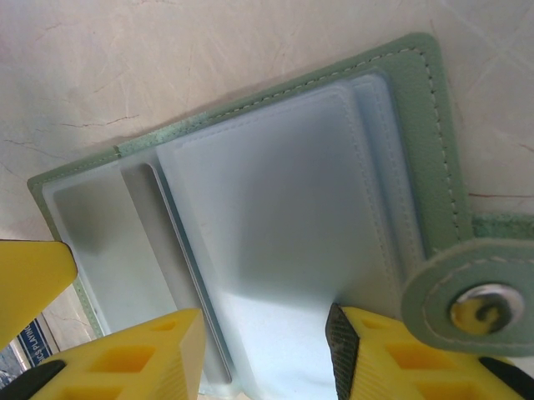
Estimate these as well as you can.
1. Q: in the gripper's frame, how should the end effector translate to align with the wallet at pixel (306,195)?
I'd say 1.0 cm right and 3.6 cm up.
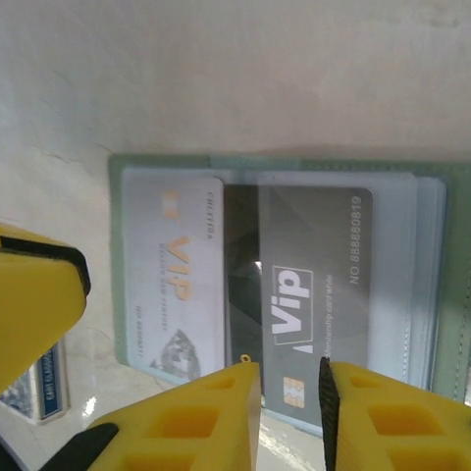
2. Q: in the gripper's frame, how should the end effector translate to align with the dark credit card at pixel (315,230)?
I'd say 0.8 cm right and 1.8 cm up.
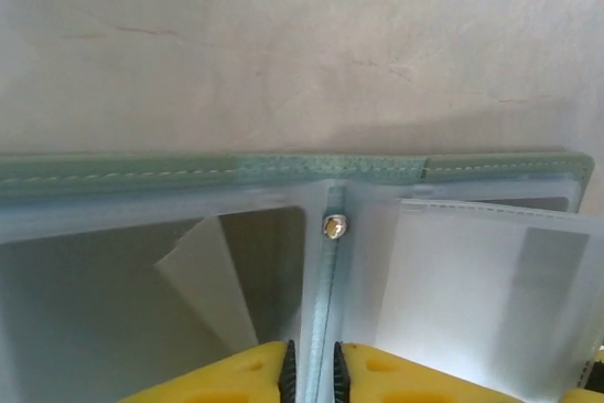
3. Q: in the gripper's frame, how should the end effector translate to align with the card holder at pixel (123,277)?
I'd say 3.7 cm left and 2.3 cm up.
